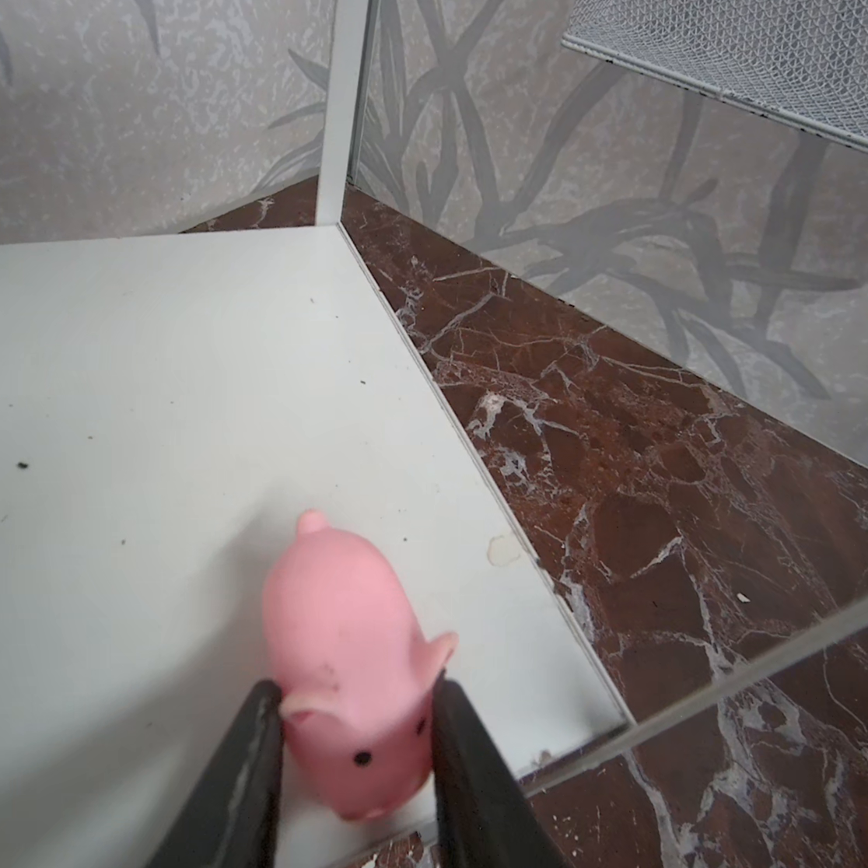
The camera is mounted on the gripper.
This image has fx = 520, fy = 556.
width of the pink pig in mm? 33
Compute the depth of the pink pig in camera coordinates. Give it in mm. 89
